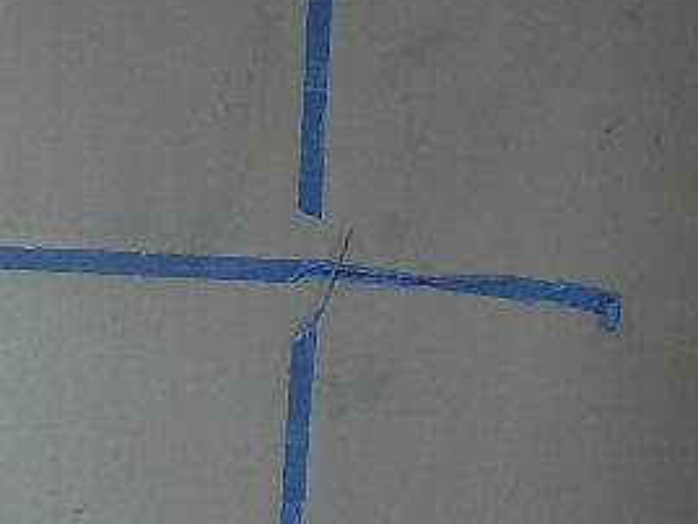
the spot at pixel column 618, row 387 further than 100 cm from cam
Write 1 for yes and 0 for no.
0

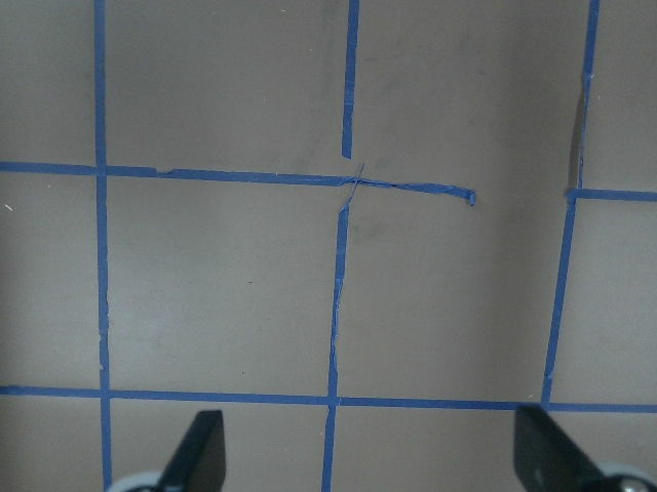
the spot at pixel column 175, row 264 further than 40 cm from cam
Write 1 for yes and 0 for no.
1

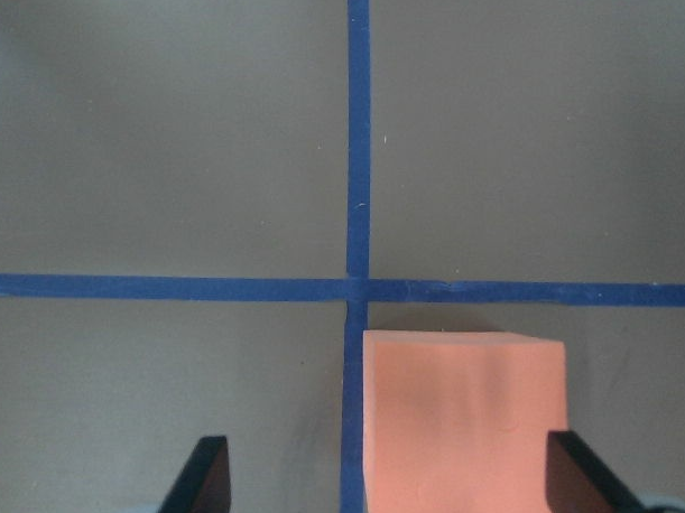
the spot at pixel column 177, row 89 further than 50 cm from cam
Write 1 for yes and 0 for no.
0

